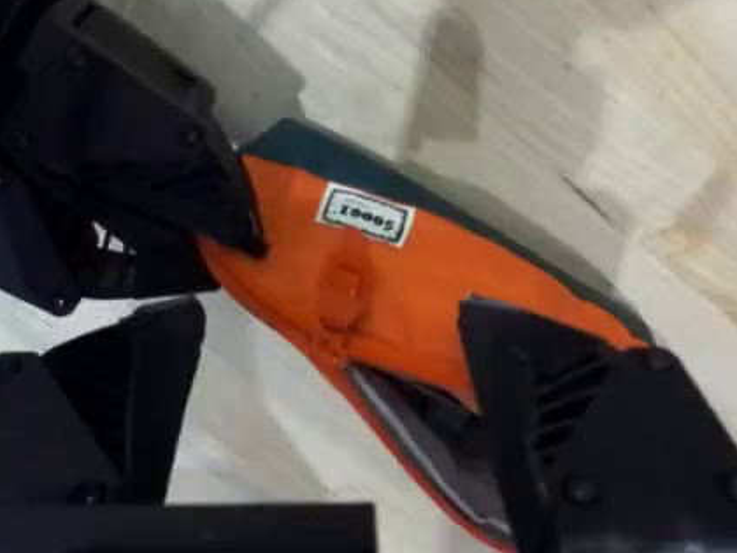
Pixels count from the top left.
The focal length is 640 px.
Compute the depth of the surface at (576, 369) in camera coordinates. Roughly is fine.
The surface at (576, 369) sits 15 centimeters from the camera.
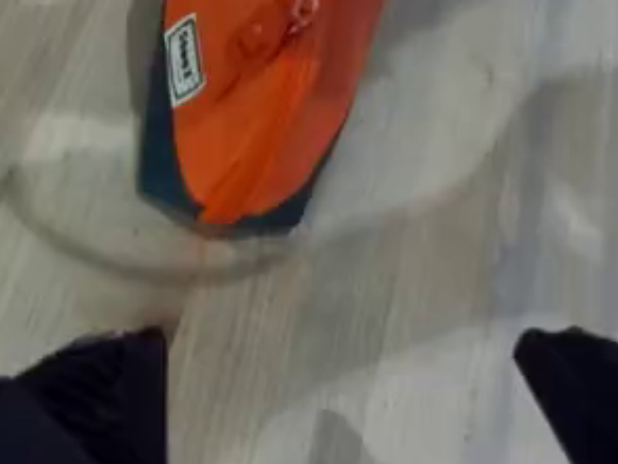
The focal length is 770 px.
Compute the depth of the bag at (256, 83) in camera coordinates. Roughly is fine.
The bag at (256, 83) sits 30 centimeters from the camera.
